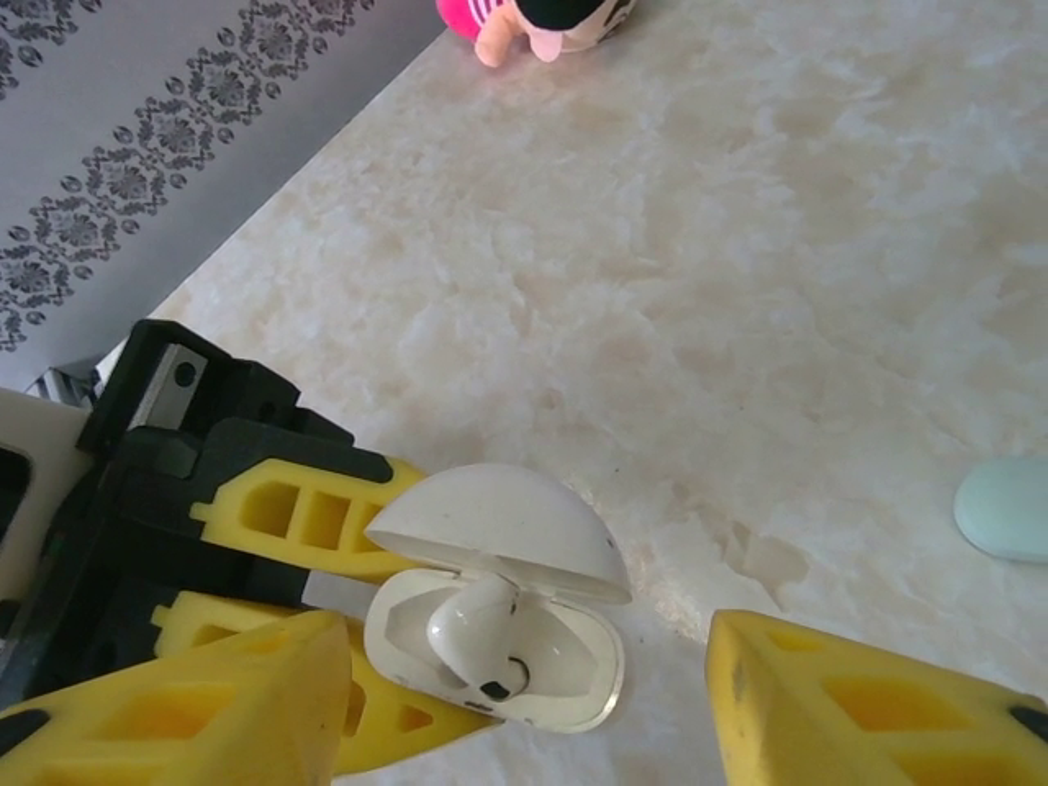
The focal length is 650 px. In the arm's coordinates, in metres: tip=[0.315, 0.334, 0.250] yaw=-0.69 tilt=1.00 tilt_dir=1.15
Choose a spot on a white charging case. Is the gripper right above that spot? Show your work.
White charging case: pixel (478, 519)
Where the gripper would land: (562, 654)
Offset right in the picture: about -0.007 m
Offset up in the picture: about 0.018 m
Picture right, in the arm's axes = (cos(yaw), sin(yaw)) = (cos(-0.69), sin(-0.69)) = (0.771, -0.637)
Picture up, in the arm's axes = (-sin(yaw), cos(yaw)) = (0.637, 0.771)
Move = offset right * picture right + offset up * picture up = -0.007 * (0.771, -0.637) + 0.018 * (0.637, 0.771) = (0.006, 0.018) m
Goal = tip + move = (0.315, 0.334) + (0.006, 0.018) = (0.321, 0.352) m
Length of the move = sqrt(0.006^2 + 0.018^2) = 0.019 m
Lined up (within 0.02 m)? 0.019 < 0.02, so yes
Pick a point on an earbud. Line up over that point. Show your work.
Earbud: pixel (470, 626)
Where the gripper would land: (562, 654)
Offset right in the picture: about -0.015 m
Offset up in the picture: about 0.004 m
Picture right, in the arm's axes = (cos(yaw), sin(yaw)) = (cos(-0.69), sin(-0.69)) = (0.771, -0.637)
Picture up, in the arm's axes = (-sin(yaw), cos(yaw)) = (0.637, 0.771)
Move = offset right * picture right + offset up * picture up = -0.015 * (0.771, -0.637) + 0.004 * (0.637, 0.771) = (-0.009, 0.013) m
Goal = tip + move = (0.315, 0.334) + (-0.009, 0.013) = (0.306, 0.347) m
Length of the move = sqrt((-0.009)^2 + 0.013^2) = 0.016 m
Already lined up (within 0.02 m)? 0.016 < 0.02, so yes
